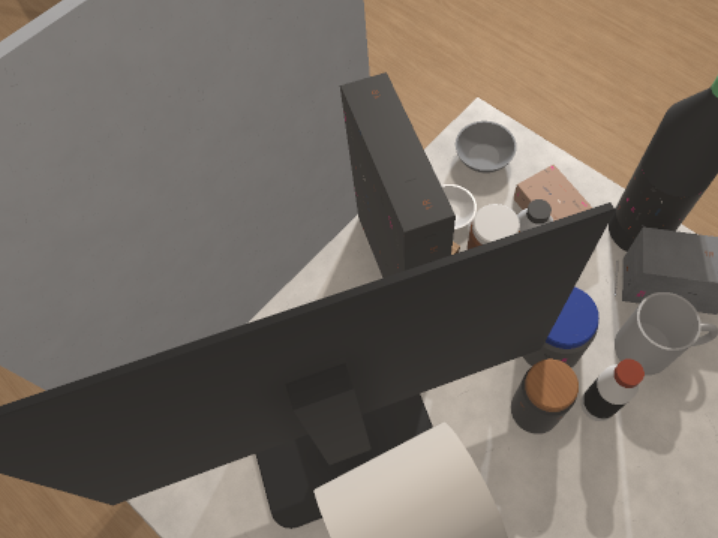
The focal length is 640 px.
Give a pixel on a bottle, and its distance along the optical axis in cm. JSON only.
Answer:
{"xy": [612, 390], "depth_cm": 71.4}

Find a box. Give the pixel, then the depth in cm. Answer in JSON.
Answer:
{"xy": [393, 180], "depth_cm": 65.4}

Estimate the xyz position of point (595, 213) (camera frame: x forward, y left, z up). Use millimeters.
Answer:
(482, -182, 43)

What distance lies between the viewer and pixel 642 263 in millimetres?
804

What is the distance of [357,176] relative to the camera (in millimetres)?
822

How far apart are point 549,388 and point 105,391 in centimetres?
46.2

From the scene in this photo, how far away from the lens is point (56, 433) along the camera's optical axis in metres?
0.50

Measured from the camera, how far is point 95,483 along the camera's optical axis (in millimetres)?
638

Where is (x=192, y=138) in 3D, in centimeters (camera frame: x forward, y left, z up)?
(99.5, 24.9, 19.6)

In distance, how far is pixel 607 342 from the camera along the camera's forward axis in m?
0.85

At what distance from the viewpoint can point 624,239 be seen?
0.89 meters

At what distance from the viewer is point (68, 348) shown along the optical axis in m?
1.07

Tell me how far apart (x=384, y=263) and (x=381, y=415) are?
197 mm

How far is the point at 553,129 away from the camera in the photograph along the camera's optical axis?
1987mm

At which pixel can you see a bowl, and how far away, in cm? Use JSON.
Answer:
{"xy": [486, 146], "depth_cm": 100.5}
